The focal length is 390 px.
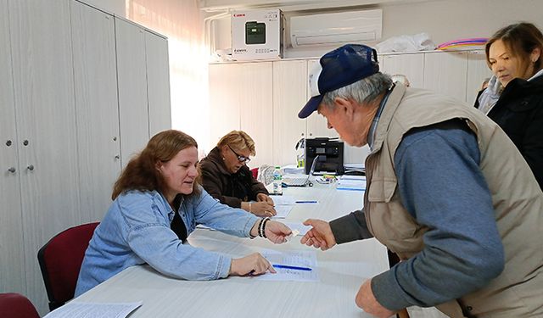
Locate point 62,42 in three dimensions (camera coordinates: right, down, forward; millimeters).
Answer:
(-1242, -690, 2322)

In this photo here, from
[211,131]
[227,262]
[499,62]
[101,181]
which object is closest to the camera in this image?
[227,262]

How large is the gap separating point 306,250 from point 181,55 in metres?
3.49

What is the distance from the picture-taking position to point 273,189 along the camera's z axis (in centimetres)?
302

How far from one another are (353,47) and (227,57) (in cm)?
398

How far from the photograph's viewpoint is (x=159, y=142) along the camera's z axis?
1.63 meters

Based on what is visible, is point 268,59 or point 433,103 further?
point 268,59

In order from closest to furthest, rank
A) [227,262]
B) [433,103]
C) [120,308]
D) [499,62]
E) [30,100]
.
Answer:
[433,103]
[120,308]
[227,262]
[499,62]
[30,100]

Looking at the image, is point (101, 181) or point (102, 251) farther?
point (101, 181)

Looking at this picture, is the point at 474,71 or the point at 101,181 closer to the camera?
the point at 101,181

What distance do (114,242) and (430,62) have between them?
3.85 metres

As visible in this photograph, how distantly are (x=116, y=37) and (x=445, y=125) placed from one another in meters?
2.60

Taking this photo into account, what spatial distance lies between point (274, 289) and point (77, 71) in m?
1.96

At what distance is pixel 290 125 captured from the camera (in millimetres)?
4734

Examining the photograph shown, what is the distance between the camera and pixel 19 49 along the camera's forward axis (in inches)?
80.7

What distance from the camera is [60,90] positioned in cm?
230

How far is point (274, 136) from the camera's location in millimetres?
4797

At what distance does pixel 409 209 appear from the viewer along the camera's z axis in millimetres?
880

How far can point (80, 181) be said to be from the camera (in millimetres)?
2484

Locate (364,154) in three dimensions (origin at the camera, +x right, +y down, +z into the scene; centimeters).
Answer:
(106, -5, 445)

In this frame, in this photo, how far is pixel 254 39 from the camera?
458 cm

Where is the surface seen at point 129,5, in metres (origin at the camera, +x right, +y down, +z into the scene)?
(-1.32, -1.42, 3.62)

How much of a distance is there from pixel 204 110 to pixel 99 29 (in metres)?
2.48
